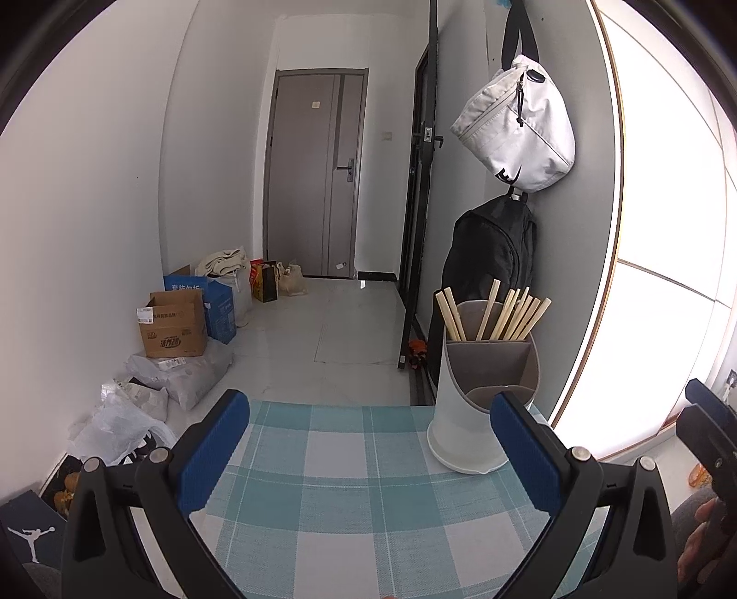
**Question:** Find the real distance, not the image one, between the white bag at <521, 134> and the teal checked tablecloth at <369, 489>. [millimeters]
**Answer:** approx 579 mm

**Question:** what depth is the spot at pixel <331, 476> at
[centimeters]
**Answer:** About 27.7 cm from the camera.

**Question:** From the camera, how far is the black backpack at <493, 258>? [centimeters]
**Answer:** Around 48.1 cm.

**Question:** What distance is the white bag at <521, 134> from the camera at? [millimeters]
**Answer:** The camera is 368 mm from the white bag at <521, 134>.

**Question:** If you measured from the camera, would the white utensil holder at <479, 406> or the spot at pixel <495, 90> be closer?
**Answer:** Looks like the white utensil holder at <479, 406>.

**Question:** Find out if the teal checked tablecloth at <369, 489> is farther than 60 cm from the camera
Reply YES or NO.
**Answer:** NO

